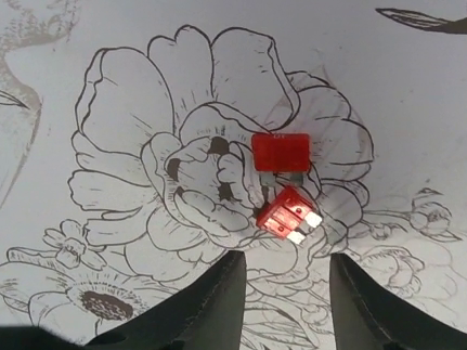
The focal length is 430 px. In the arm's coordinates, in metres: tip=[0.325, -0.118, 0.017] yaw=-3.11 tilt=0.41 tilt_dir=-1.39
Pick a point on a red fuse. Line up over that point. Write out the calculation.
Red fuse: pixel (292, 210)
Where the gripper would land: (276, 241)
Error right in the picture ≈ 0.007 m
Error up in the picture ≈ 0.016 m
Picture right, in the arm's axes = (cos(yaw), sin(yaw)) = (cos(-3.11), sin(-3.11)) = (-1.000, -0.032)
Picture up, in the arm's axes = (-sin(yaw), cos(yaw)) = (0.032, -1.000)
Move = error right × picture right + error up × picture up = 0.007 × (-1.000, -0.032) + 0.016 × (0.032, -1.000) = (-0.006, -0.016) m
Target = tip + move = (0.325, -0.118) + (-0.006, -0.016) = (0.319, -0.134) m
Distance to move = √((-0.006)² + (-0.016)²) = 0.017 m
Lined up already (within 0.02 m)? 0.017 < 0.02, so yes
